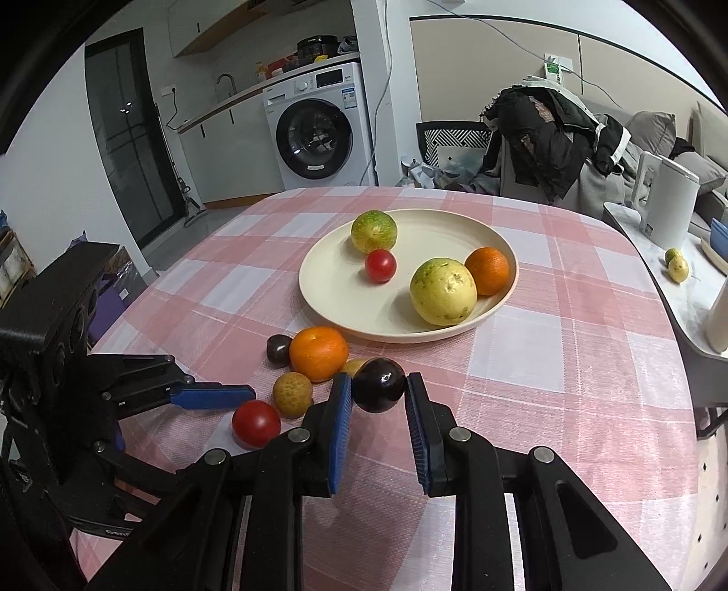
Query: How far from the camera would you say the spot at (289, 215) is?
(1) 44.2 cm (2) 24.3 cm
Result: 1
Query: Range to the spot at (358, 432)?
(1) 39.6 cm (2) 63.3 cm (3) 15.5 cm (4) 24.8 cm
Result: 3
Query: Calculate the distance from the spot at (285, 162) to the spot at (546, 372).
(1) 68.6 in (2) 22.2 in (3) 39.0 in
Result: 1
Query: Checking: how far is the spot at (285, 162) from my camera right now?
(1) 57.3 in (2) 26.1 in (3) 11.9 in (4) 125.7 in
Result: 1
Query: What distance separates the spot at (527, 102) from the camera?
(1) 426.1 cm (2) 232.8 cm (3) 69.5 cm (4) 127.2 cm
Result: 3
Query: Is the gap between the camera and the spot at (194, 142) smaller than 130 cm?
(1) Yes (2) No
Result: 2
